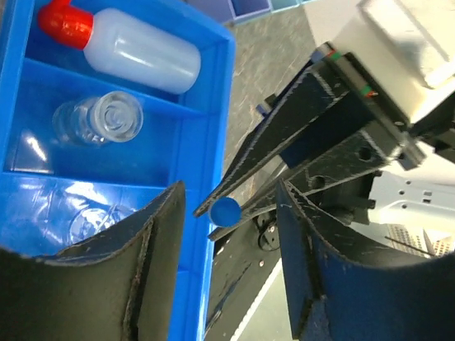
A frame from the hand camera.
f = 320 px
Operator: Left or right: which way does the white squeeze bottle at pixel (122, 46) travel to reach the small blue cap at pixel (224, 211) in this shot?
Robot: Right.
Operator: Does a forward translation of 0.08 m leave the gripper's fingertips short of the point level with the blue divided tray at pixel (21, 174)?
Robot: No.
Operator: With the small blue cap at pixel (224, 211) as the goal, is the required motion of the blue divided tray at pixel (21, 174) to the left or to the right in the image?
Robot: Right.
Operator: Direction in the image for moving the blue divided tray at pixel (21, 174) to the white squeeze bottle at pixel (122, 46)? Answer up or down.
Robot: Up.
Operator: The small blue cap at pixel (224, 211) is the goal: which vertical direction on screen gets the white squeeze bottle at pixel (122, 46) there?
Robot: Down.
Operator: What depth direction, closer to the camera or farther from it, takes the blue divided tray at pixel (21, 174) to the small blue cap at pixel (224, 211)?
Robot: Closer.
